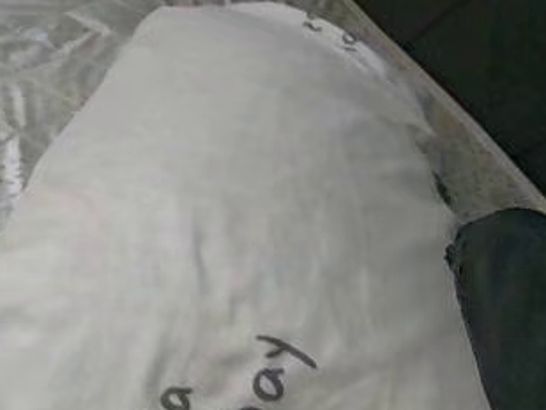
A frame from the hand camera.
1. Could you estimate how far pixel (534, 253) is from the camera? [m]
0.091 metres.
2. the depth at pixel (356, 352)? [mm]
414 millimetres.
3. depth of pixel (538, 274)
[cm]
8.9 centimetres.
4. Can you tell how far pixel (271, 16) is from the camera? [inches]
31.1 inches.
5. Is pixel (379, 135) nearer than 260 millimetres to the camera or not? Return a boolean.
False
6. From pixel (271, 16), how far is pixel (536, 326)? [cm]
73.6 centimetres.
